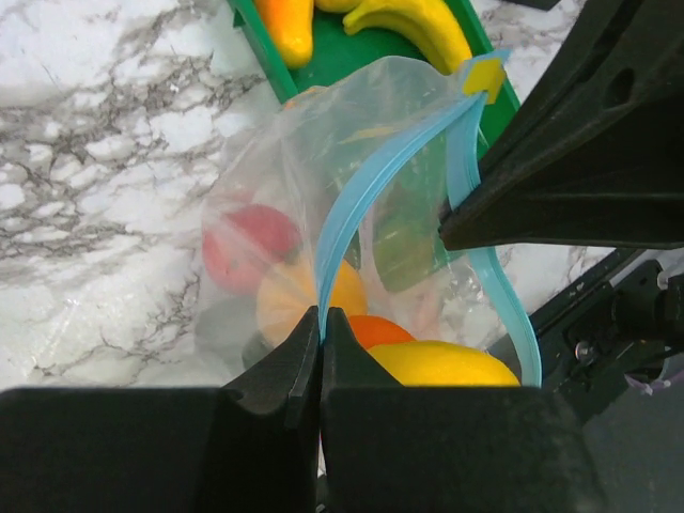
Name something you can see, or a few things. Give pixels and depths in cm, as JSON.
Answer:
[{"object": "yellow banana", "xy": [417, 28], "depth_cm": 45.0}, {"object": "light blue zipper", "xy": [352, 203], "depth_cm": 12.9}]

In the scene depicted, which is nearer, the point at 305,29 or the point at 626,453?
the point at 305,29

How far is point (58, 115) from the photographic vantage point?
0.370m

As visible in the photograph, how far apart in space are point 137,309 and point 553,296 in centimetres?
47.4

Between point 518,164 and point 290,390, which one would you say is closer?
point 290,390

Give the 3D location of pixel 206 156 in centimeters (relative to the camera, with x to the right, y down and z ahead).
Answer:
(-13.6, -10.3, 40.8)

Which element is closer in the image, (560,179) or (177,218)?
(560,179)

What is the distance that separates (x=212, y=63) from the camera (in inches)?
16.57

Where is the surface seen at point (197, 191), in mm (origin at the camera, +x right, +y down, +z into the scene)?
(-142, -67, 401)

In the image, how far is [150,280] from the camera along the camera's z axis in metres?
0.378

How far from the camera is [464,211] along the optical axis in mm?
150

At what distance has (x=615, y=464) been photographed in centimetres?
52.2

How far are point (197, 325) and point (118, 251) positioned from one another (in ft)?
0.315

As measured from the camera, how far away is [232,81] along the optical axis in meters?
0.425

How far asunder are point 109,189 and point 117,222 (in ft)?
0.102

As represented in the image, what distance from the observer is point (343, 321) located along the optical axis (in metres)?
0.126

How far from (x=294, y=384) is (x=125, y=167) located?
376 millimetres

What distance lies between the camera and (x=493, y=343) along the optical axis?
488 millimetres
